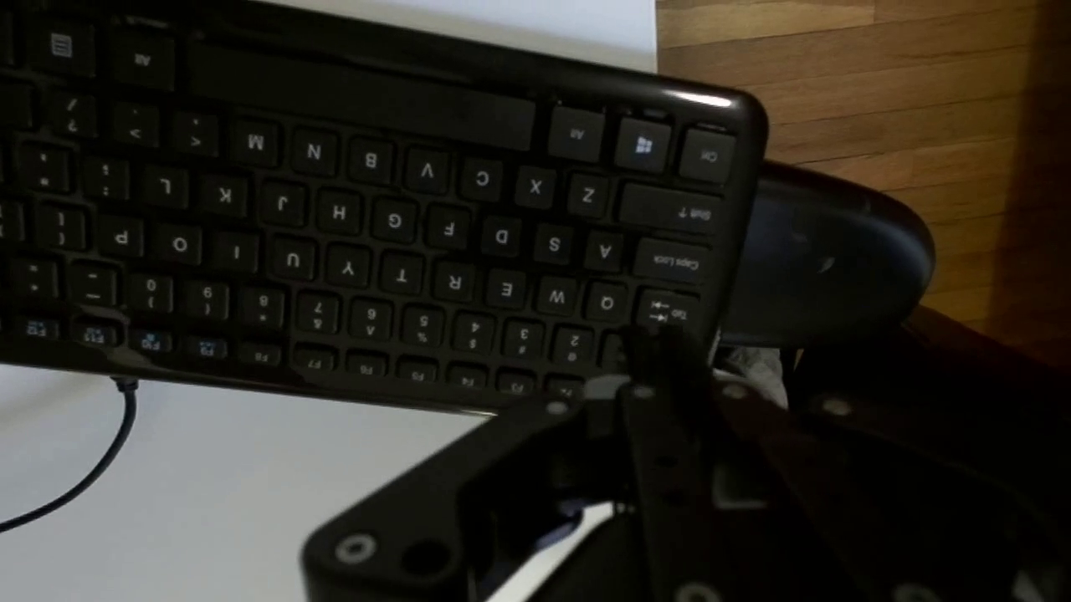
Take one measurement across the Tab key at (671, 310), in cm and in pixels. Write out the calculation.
True size ≈ 2.4 cm
Edges: (638, 306), (701, 314)
Size in the image = √((701 − 638)² + (314 − 306)²) = 64 px
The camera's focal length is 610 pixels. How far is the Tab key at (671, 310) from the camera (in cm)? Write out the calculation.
Depth = focal length × true size ÷ size in the image = 610 × 2.4 ÷ 64 = 22.9 cm
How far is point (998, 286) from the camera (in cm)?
107.0
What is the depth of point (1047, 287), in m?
1.078
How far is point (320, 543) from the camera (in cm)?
8.6
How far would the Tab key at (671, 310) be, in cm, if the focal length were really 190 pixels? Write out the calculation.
Depth = focal length × true size ÷ size in the image = 190 × 2.4 ÷ 64 = 7.1 cm
